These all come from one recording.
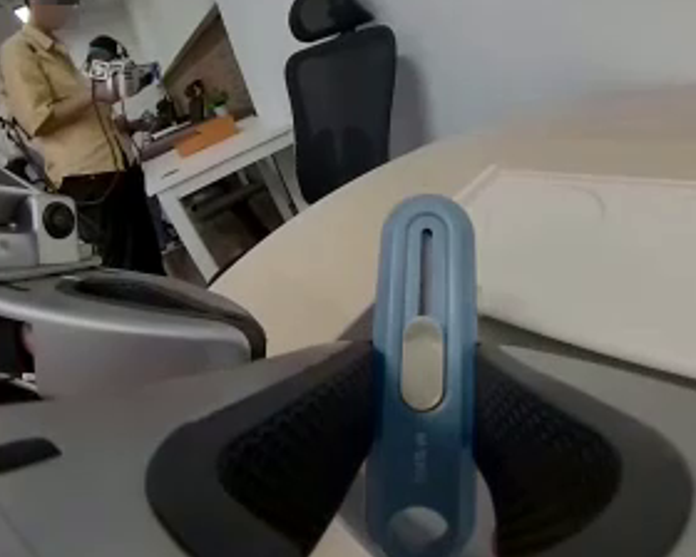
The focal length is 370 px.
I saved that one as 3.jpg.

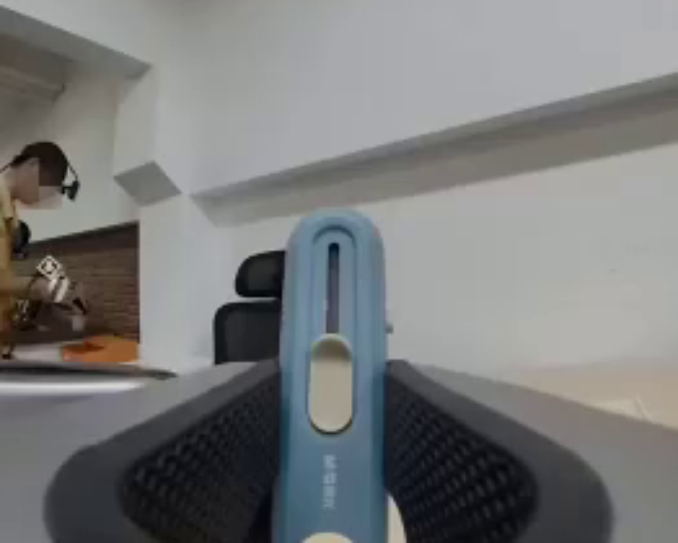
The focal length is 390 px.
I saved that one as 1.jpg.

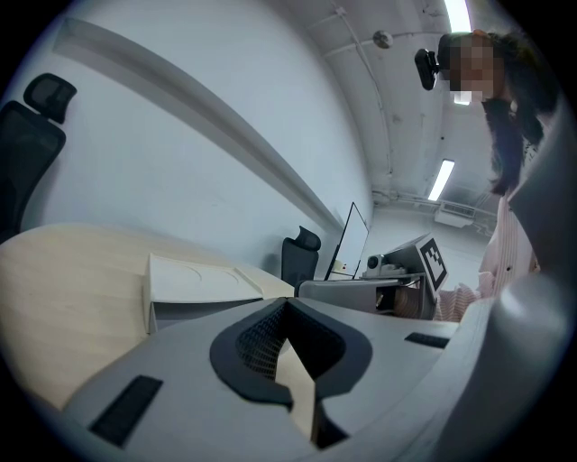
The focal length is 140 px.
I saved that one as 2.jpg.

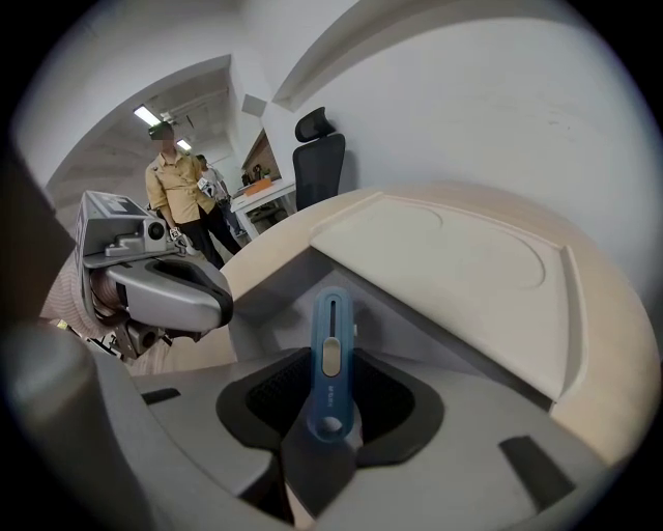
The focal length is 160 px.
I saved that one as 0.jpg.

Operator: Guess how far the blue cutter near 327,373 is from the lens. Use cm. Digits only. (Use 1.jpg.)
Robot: 11.0
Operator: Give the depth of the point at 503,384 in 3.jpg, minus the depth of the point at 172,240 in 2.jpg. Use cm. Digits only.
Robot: -47.4
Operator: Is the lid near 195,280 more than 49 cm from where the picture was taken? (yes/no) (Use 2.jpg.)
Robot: No
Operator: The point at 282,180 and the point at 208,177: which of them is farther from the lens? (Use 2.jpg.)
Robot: point at 282,180
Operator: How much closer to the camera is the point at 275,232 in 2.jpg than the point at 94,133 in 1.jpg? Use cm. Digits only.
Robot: 123.1
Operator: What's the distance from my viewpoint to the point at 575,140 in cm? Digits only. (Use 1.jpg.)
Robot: 98.7
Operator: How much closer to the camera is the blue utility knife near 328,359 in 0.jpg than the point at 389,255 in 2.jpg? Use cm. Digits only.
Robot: 6.2
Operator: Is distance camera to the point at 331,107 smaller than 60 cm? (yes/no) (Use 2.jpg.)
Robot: No
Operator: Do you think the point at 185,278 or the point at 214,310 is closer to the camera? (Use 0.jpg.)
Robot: point at 214,310
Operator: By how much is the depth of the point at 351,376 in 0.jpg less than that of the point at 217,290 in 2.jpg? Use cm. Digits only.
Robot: 15.5
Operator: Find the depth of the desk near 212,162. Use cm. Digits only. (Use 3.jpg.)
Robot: 123.3
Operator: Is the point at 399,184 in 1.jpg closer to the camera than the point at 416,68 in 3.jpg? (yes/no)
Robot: No
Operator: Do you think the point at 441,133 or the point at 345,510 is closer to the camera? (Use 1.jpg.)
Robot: point at 345,510
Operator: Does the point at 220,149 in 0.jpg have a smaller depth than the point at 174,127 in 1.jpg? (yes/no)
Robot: No
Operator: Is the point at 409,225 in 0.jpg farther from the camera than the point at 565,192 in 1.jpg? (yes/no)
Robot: No
